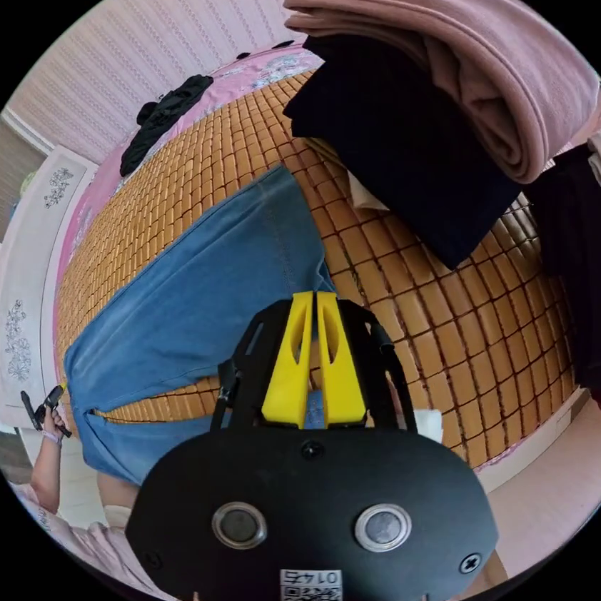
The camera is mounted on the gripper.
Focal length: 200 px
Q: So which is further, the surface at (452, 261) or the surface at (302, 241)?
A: The surface at (302, 241)
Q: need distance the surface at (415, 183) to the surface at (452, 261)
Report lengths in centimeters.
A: 6.5 cm
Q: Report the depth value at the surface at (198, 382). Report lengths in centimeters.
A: 20.9 cm
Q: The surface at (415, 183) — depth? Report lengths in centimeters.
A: 11.4 cm
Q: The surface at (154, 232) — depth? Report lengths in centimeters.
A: 30.3 cm
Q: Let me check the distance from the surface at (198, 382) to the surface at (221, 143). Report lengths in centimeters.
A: 41.1 cm
